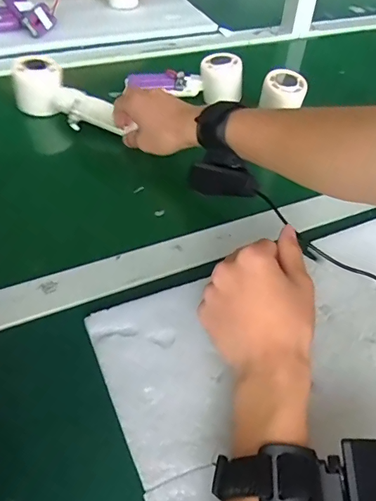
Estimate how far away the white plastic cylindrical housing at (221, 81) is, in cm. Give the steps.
Endpoints: (222, 52), (222, 101)
Actual size ≈ 6.9 cm
Size in pixels = 101 - 52 = 49 px
Focal length ≈ 430 px
Distance = focal length × actual size / size in pixels = 430 × 6.9 / 49 = 60.6 cm
